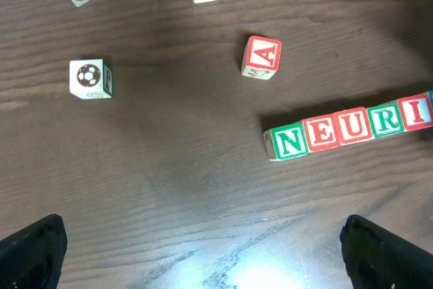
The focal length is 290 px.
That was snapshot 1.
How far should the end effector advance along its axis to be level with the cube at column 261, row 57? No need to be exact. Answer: 192 mm
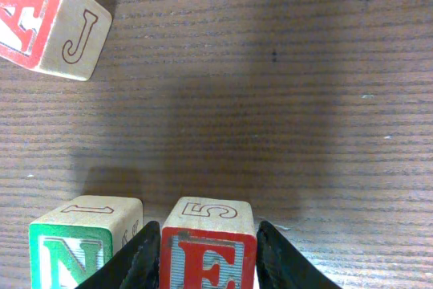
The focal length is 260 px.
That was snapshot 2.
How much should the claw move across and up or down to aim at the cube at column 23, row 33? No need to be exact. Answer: left: 54 mm; up: 68 mm
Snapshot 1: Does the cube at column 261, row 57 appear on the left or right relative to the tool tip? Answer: right
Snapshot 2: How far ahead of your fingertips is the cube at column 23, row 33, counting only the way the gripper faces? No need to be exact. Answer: 13 mm
